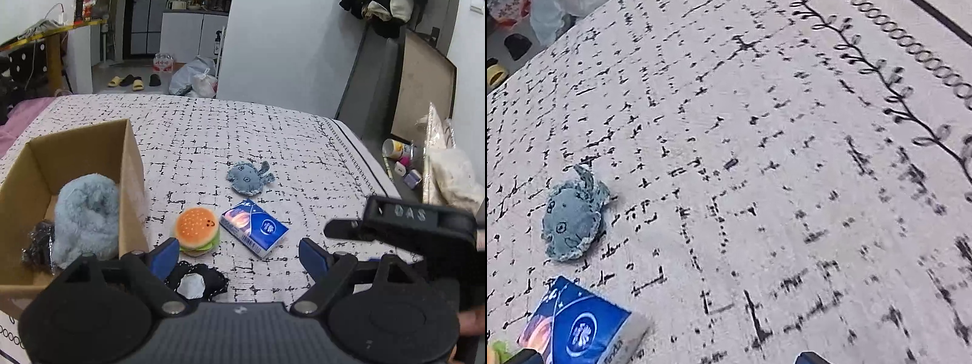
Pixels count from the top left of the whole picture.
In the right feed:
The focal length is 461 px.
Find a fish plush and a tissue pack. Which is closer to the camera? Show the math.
Fish plush: pixel (571, 221), depth ≈ 30.7 cm
Tissue pack: pixel (589, 339), depth ≈ 23.7 cm
Compare the depths: 23.7 < 30.7
Closer: tissue pack
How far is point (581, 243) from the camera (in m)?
0.302
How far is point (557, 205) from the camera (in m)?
0.319
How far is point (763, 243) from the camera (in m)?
0.232
